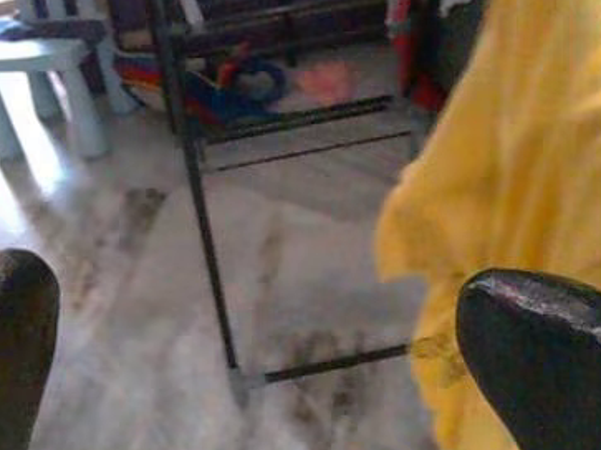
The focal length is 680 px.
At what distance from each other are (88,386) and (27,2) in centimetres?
108.1

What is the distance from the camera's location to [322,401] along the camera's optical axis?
97.8cm

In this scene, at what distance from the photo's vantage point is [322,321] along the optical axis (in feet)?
3.61

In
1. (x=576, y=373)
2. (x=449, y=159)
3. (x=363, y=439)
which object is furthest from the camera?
(x=363, y=439)

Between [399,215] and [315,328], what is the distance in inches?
24.92

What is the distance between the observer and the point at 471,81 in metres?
0.41

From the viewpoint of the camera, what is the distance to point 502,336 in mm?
95

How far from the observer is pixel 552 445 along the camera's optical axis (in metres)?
0.08

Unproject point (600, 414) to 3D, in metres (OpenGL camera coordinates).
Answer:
(0.032, -0.020, -0.075)

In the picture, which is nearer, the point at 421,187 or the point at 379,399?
the point at 421,187

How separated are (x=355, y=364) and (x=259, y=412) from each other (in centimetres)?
15.7

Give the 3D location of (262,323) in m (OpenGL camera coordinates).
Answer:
(-0.062, -0.162, -1.105)

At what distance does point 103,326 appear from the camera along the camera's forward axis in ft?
3.70

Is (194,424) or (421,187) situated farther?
(194,424)

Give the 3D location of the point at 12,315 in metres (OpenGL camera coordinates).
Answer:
(-0.035, -0.011, -0.079)

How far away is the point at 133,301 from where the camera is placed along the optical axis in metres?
1.17

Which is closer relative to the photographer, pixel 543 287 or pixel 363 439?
pixel 543 287

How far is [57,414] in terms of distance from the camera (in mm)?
983

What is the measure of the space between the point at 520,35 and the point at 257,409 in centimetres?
73.5

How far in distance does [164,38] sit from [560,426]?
81.6 centimetres

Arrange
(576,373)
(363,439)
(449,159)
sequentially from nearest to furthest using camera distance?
1. (576,373)
2. (449,159)
3. (363,439)

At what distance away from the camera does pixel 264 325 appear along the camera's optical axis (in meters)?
1.10

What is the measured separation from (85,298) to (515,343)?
118.0 centimetres
